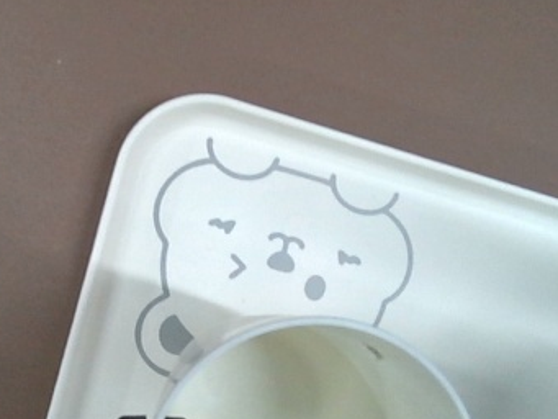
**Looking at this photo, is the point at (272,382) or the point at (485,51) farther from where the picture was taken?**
The point at (485,51).

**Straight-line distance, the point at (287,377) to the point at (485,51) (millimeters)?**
156 millimetres.

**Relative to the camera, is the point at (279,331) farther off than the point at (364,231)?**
No.

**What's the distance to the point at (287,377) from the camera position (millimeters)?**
215 millimetres.

